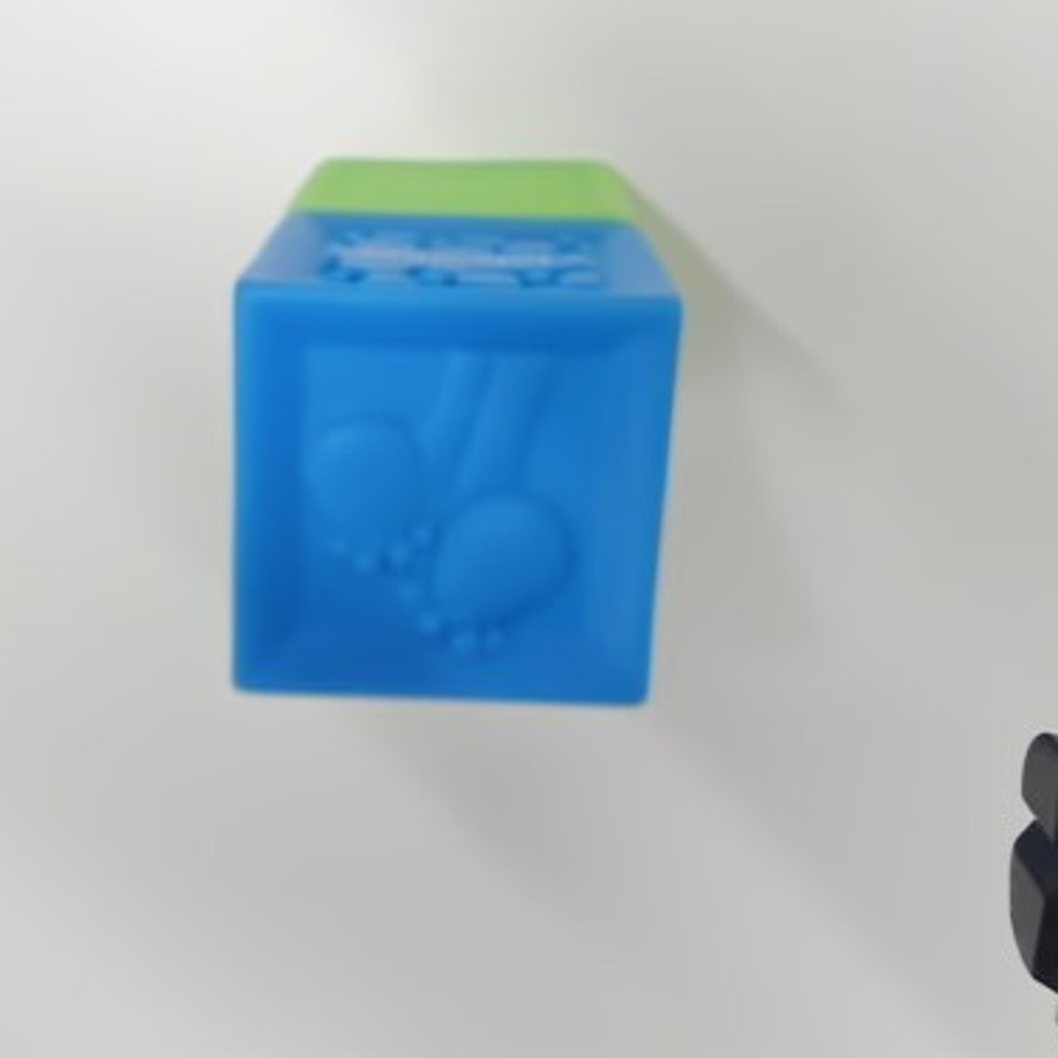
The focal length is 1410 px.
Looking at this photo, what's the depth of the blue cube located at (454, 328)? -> About 6.6in.
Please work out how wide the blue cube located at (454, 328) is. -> Approximately 2.1in.
